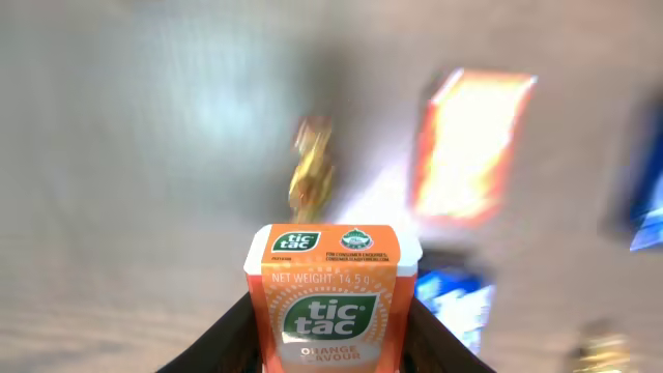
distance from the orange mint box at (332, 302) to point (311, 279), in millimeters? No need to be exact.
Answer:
7
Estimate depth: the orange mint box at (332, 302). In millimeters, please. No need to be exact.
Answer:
71
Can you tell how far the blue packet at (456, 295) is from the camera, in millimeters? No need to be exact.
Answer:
182
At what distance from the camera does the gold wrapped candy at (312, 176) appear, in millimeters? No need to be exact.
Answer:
153
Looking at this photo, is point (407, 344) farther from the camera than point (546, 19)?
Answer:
no
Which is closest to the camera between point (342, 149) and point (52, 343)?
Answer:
point (342, 149)
